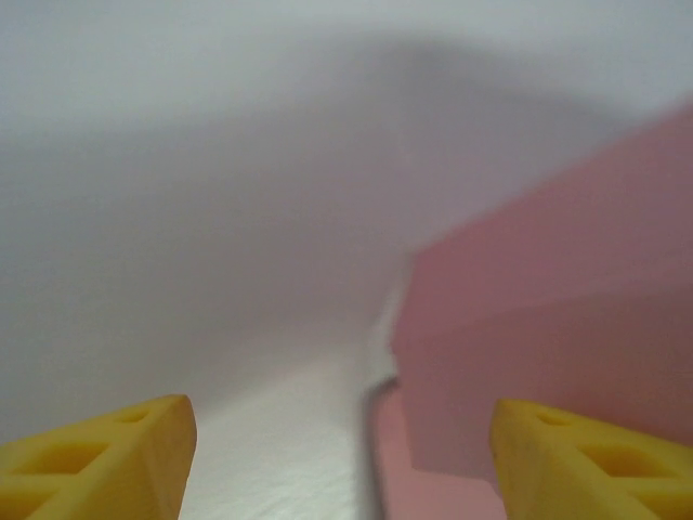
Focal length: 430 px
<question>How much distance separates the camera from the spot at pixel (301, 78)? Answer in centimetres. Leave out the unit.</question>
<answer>16.3</answer>
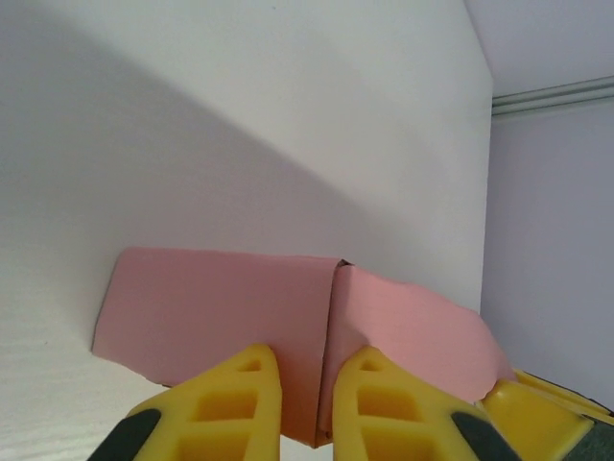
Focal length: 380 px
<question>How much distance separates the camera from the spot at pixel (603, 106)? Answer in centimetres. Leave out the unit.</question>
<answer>69.0</answer>
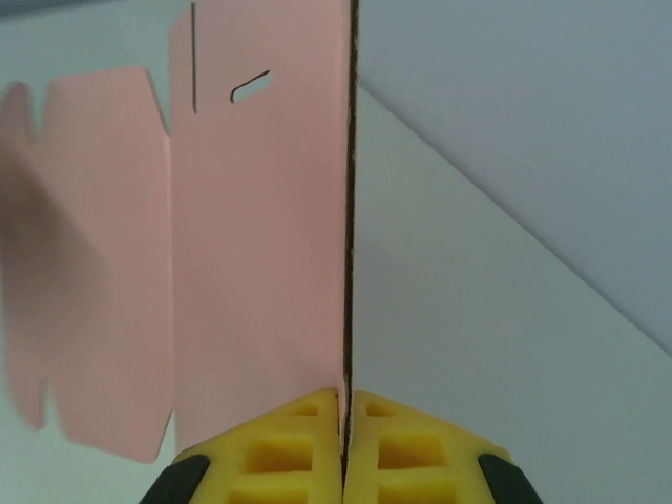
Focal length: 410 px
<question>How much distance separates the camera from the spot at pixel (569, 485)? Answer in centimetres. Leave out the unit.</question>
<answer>41.0</answer>
